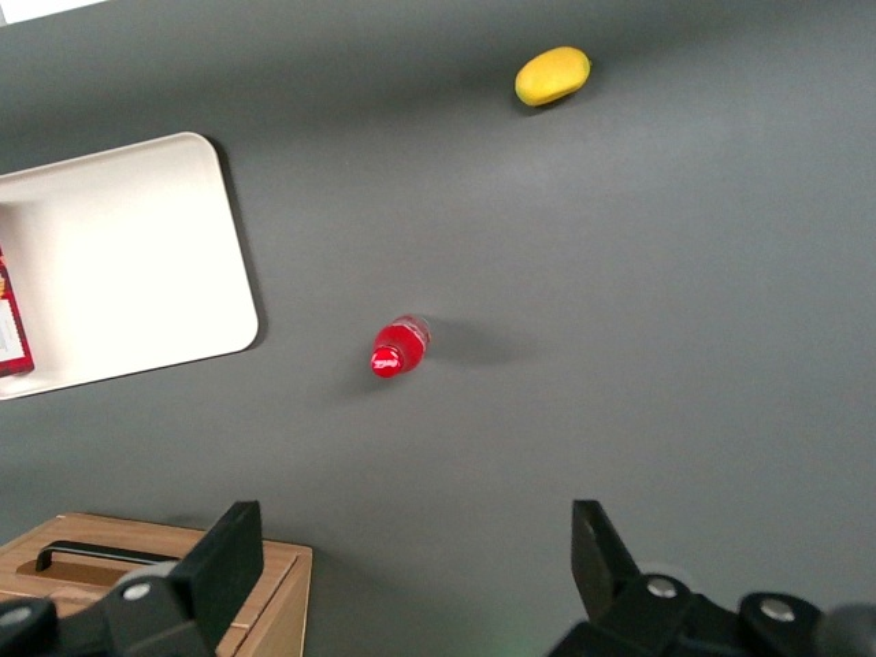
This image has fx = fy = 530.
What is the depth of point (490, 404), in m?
0.656
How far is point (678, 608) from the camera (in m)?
0.089
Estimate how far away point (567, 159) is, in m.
0.618
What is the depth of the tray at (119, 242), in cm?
68.2
